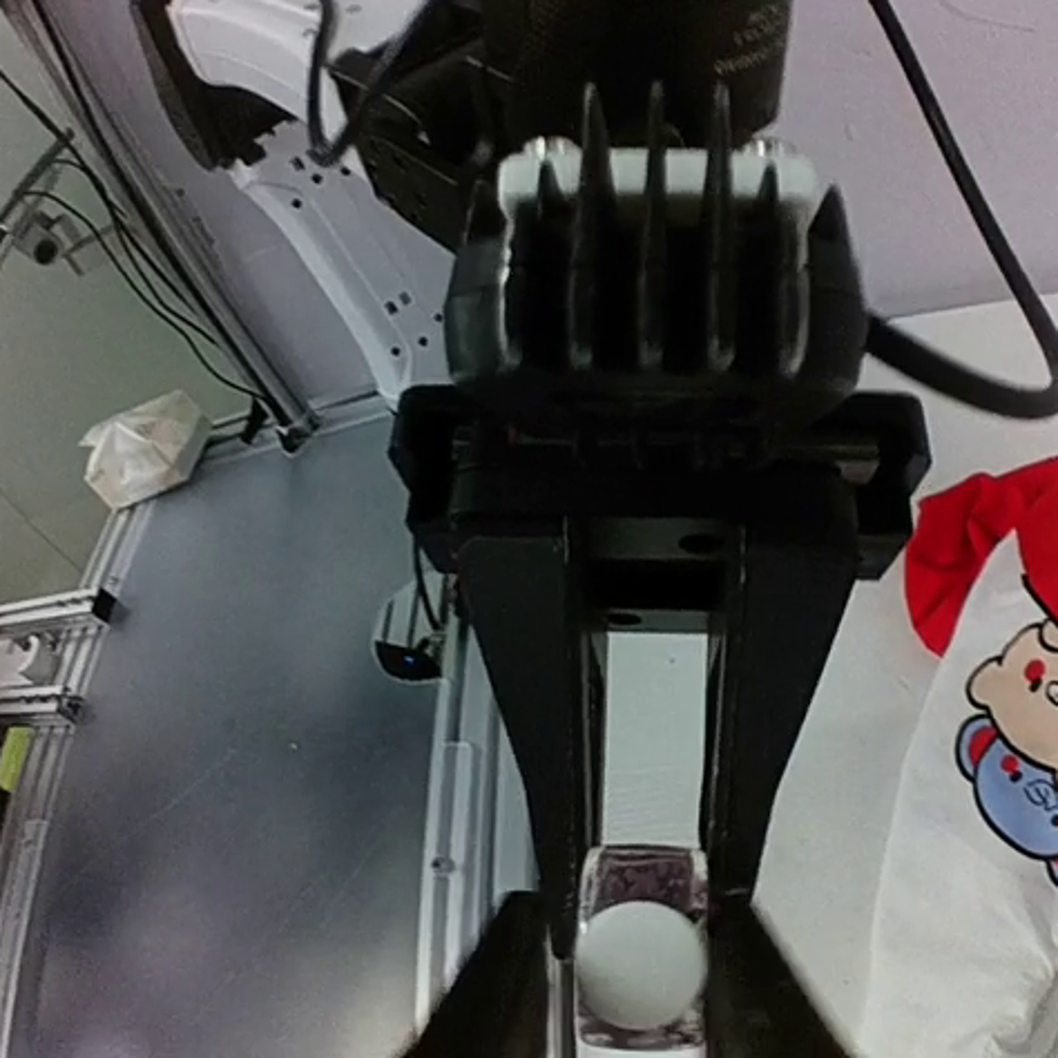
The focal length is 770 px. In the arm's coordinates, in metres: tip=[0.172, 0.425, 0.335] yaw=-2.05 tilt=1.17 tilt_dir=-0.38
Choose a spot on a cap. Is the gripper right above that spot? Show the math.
Cap: at (641, 965)
Spot straight below the gripper: (645, 908)
Error right in the picture: about 0.001 m
Error up in the picture: about -0.008 m
Picture right, in the arm's axes = (cos(yaw), sin(yaw)) = (cos(-2.05), sin(-2.05)) = (-0.461, -0.887)
Picture up, in the arm's axes = (-sin(yaw), cos(yaw)) = (0.887, -0.461)
Move = error right * picture right + error up * picture up = 0.001 * (-0.461, -0.887) + (-0.008) * (0.887, -0.461) = (-0.008, 0.003) m
Goal = tip + move = (0.172, 0.425) + (-0.008, 0.003) = (0.164, 0.428) m
Distance to move = sqrt((-0.008)^2 + 0.003^2) = 0.009 m
Lined up (within 0.02 m)? 0.009 < 0.02, so yes
